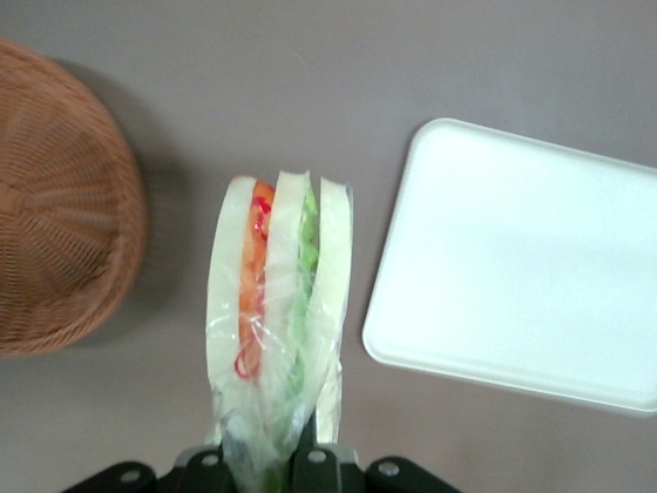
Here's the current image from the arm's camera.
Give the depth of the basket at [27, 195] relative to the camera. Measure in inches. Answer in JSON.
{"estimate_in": 17.5}
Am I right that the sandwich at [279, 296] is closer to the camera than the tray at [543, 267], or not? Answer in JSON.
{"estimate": true}
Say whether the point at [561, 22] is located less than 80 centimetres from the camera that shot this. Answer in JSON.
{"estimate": true}
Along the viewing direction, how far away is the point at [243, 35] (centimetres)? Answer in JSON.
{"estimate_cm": 43.0}
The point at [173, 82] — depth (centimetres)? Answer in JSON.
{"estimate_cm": 43.8}
